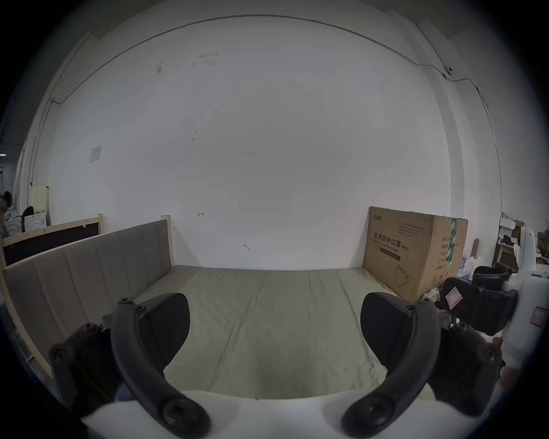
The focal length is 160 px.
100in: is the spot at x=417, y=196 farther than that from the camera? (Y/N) N.
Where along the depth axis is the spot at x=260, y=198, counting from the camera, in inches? Around 42.2in.
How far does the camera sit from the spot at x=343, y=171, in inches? Around 42.4in.
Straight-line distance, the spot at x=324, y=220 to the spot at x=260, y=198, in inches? Around 18.4in.
